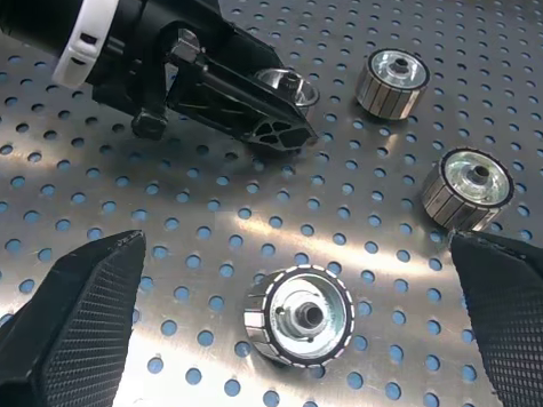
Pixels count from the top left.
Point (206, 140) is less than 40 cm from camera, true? Yes
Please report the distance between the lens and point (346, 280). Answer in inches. 8.6
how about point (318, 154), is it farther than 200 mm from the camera Yes
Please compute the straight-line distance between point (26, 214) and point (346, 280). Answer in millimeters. 156
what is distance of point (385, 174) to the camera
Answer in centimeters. 26.1
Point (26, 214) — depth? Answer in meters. 0.208
